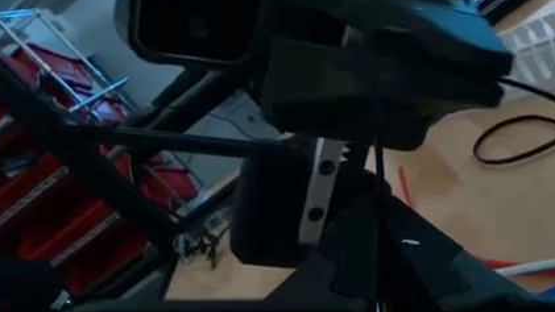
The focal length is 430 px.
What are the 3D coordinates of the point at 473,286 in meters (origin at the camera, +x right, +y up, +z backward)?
(0.028, -0.019, -0.059)

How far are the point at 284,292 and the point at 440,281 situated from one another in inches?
0.91

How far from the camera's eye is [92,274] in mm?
2295

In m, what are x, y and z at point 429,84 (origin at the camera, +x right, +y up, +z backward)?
(0.038, 0.018, -0.102)

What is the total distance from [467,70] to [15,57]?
269.9 centimetres

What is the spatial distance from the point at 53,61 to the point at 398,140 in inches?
109.81

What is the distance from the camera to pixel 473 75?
0.092m

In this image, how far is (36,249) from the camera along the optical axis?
7.401 feet

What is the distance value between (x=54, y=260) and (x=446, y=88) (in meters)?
2.434

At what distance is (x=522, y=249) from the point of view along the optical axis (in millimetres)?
249

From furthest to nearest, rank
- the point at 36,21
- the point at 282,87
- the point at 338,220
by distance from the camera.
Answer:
1. the point at 36,21
2. the point at 282,87
3. the point at 338,220

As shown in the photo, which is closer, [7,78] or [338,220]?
[338,220]

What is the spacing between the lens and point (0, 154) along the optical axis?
7.166 ft

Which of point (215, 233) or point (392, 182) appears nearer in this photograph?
point (392, 182)

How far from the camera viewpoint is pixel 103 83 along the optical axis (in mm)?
2965

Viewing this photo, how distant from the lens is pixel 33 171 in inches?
83.41

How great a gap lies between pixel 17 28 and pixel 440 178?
2.776m

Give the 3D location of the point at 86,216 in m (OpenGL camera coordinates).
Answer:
(-0.900, -0.286, -2.176)

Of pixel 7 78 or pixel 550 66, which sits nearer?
pixel 550 66

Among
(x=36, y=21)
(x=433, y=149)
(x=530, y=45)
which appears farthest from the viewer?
(x=36, y=21)

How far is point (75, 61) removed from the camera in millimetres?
2846

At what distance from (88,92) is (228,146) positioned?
2322mm

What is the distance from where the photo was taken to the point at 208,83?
97.3 centimetres
